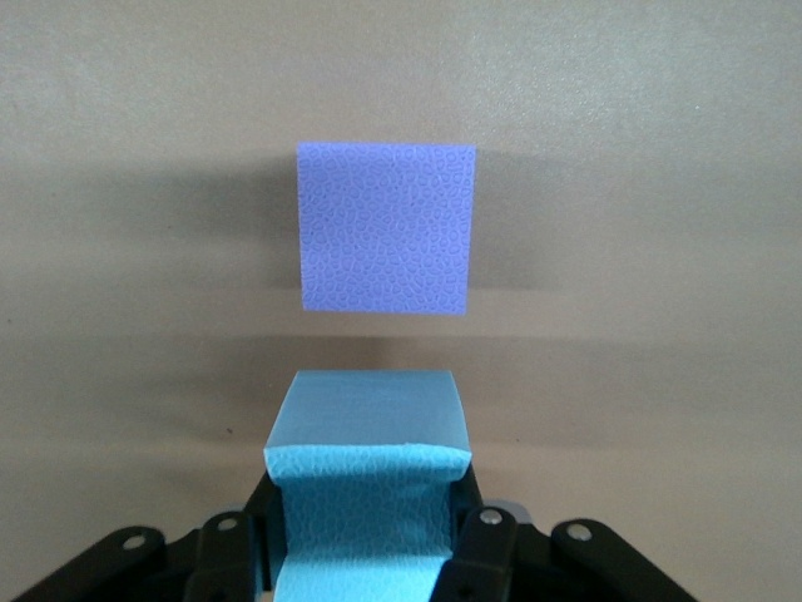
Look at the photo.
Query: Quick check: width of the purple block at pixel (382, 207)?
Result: My estimate is 5.7 cm.
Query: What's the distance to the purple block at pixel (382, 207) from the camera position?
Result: Its depth is about 16.0 cm.
